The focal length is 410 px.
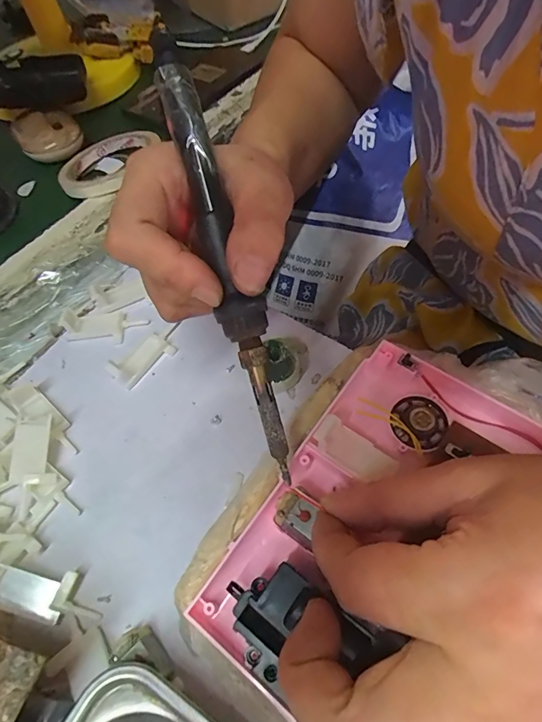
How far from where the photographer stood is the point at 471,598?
104mm

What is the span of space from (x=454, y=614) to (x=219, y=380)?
0.624ft

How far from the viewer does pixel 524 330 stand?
0.276 m

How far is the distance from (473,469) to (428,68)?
0.179 meters

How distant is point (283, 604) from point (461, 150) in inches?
8.31

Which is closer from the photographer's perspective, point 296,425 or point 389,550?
point 389,550

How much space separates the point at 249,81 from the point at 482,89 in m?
0.353

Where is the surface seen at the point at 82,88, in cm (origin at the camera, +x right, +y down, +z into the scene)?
(-20.3, -29.2, 43.8)

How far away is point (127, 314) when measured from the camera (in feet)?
1.003

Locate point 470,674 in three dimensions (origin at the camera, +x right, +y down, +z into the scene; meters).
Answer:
(0.050, 0.078, 0.101)

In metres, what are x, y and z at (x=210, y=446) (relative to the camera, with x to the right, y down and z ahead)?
(-0.037, 0.052, 0.247)

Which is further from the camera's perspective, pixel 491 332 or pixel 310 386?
pixel 491 332

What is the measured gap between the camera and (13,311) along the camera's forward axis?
0.297 meters

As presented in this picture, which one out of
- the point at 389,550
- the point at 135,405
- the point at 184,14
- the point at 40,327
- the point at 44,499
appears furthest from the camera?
the point at 184,14

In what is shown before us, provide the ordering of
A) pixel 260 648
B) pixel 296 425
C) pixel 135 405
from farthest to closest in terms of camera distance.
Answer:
pixel 135 405 > pixel 296 425 > pixel 260 648

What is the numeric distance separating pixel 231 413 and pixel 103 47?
48.9 cm

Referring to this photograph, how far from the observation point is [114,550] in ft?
0.725

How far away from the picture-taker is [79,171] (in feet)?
1.295

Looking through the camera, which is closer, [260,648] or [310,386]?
[260,648]

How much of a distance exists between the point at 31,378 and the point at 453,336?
31.0 centimetres

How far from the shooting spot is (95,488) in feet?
0.785

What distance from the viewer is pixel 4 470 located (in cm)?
24.2

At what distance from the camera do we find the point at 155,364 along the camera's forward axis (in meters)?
0.280
